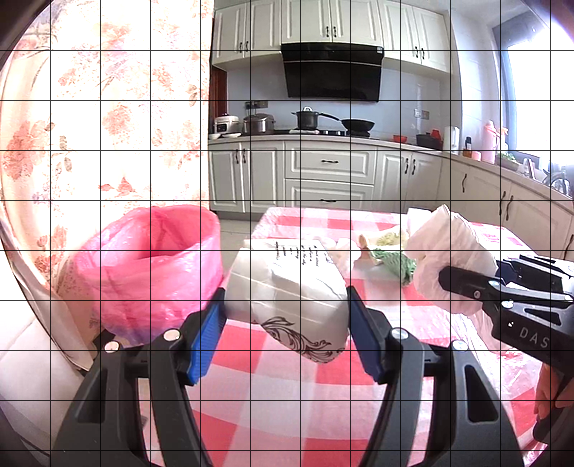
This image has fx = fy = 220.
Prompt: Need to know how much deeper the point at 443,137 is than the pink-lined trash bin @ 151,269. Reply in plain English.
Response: By about 1183 mm.

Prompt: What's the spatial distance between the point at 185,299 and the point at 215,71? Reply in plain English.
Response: Somewhere around 2587 mm.

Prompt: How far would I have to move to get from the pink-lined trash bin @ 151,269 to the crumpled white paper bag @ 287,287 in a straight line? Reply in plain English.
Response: About 164 mm.

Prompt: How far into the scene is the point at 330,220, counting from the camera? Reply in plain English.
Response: It's 507 mm away.

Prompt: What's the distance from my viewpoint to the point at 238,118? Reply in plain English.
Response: 1998 mm from the camera.

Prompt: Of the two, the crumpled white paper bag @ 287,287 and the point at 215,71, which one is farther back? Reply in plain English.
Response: The point at 215,71 lies farther out.

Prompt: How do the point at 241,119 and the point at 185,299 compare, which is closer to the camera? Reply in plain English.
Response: The point at 185,299 is in front.

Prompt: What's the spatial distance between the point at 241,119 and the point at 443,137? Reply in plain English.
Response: Just about 2027 mm.

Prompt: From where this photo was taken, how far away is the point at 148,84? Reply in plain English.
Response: I'd estimate 381 mm.

